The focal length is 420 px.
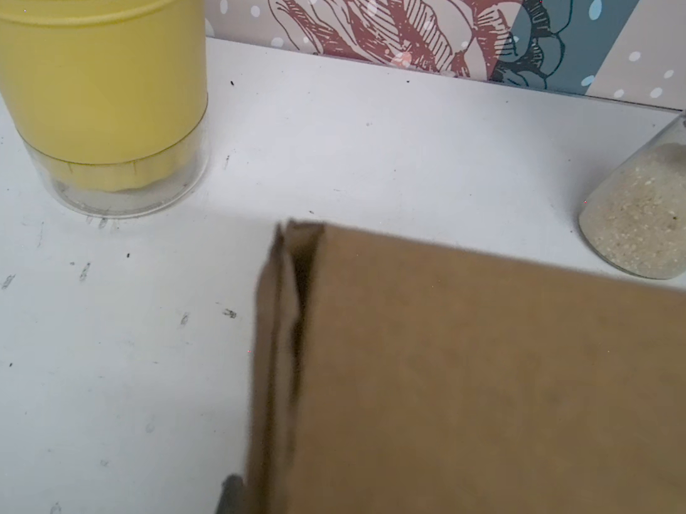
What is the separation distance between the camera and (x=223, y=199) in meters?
0.261

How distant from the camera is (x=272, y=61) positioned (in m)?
0.363

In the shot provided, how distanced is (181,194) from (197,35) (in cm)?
8.8

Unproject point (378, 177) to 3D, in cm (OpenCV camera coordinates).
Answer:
(2.1, -5.2, 30.3)

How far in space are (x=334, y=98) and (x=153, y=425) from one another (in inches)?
10.50

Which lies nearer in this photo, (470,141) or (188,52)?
(188,52)

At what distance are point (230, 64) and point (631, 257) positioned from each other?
0.306 meters

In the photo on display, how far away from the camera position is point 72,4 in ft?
0.461

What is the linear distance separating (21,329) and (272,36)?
1.120 ft

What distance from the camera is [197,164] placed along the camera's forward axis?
251 millimetres

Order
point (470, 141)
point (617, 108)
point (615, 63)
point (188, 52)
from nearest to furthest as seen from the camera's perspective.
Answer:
point (188, 52), point (470, 141), point (617, 108), point (615, 63)

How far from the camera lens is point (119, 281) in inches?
8.34

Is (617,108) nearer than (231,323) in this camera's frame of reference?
No

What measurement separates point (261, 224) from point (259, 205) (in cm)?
1.5

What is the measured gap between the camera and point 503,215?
0.304 m

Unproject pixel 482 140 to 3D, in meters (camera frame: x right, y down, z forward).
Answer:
(0.100, -0.083, 0.350)

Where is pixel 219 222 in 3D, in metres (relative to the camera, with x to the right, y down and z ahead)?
(-0.077, -0.020, 0.251)

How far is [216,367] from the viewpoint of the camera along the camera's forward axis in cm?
19.9

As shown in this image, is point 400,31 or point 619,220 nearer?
point 619,220

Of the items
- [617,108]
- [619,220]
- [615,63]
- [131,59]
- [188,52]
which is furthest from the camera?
[615,63]

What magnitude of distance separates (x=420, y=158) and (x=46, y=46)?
245 mm

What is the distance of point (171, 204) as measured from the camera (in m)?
0.248

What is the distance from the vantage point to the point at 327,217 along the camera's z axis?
271 mm
